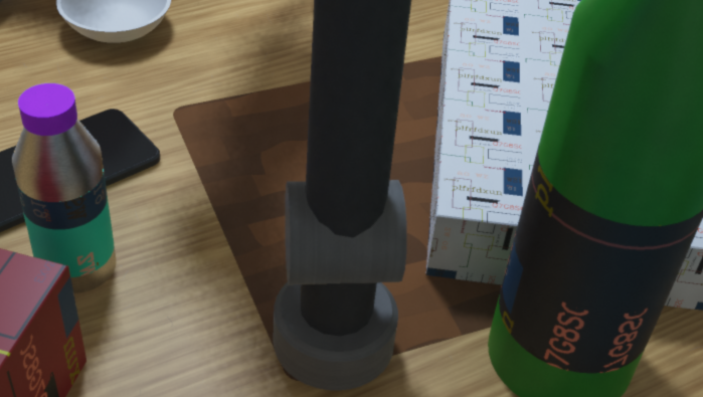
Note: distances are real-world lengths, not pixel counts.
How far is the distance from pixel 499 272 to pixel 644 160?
0.682 ft

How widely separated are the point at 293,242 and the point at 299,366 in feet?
0.314

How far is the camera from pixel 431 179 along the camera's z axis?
71.3cm

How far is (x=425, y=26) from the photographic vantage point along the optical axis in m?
0.855

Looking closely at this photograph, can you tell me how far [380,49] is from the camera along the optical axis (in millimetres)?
431

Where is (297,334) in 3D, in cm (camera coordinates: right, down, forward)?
(-3.1, 7.7, 55.8)

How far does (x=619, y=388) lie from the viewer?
22.43 inches

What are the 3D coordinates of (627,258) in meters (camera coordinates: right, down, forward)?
(0.134, 0.029, 0.482)

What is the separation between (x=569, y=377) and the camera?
21.66 inches

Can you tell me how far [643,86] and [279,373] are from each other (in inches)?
10.88

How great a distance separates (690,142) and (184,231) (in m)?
0.347

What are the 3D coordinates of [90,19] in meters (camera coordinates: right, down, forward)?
(-0.217, -0.149, 0.822)

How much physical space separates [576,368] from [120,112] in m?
0.383

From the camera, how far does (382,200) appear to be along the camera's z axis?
0.501 m

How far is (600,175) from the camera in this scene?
455 mm

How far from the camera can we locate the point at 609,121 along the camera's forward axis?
436 millimetres

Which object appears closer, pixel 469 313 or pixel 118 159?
pixel 469 313

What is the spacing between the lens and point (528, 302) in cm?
53.5

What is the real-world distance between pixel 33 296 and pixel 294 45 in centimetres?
38.2
